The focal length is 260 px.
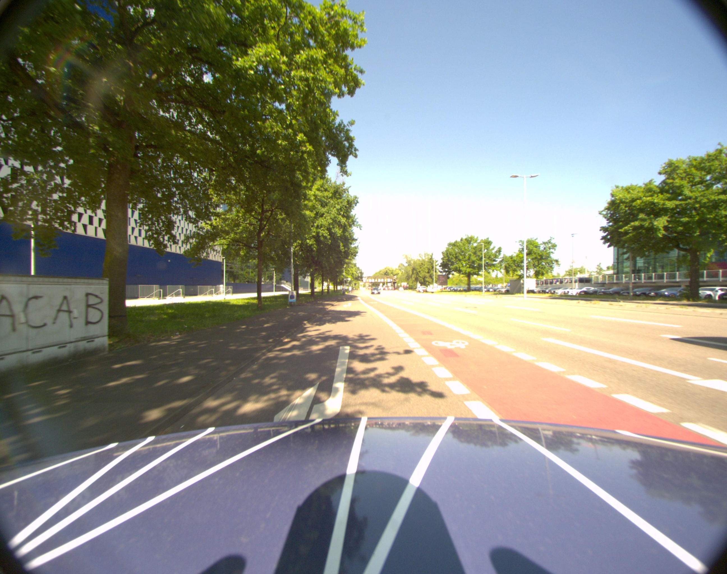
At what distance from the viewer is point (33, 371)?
4.17 meters

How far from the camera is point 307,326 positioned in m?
11.2

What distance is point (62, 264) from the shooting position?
56.9ft

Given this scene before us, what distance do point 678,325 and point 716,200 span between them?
14.7m

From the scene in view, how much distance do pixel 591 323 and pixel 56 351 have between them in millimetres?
15187

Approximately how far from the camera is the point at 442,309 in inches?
683

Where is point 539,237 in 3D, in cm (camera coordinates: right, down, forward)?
(2655, -799, 3891)

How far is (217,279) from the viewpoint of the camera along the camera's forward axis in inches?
1440

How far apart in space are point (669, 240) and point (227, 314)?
33802 mm

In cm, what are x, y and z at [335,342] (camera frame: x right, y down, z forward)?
(-89, 161, 781)

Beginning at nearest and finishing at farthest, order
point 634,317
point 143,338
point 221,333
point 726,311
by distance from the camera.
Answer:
point 726,311, point 143,338, point 221,333, point 634,317

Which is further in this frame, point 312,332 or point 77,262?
point 77,262

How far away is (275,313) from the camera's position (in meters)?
15.8

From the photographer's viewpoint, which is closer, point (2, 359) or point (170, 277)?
point (2, 359)

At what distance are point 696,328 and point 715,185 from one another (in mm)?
16262

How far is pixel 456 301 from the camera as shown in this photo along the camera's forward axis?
2378cm

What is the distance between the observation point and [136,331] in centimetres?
828

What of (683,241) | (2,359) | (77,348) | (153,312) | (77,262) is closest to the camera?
(2,359)

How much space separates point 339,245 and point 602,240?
2304cm

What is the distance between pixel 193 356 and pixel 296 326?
15.4 feet

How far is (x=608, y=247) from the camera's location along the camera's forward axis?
22.3 m

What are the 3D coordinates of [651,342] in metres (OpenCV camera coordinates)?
(7.56, 1.38, 6.75)

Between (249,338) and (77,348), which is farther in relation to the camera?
(249,338)
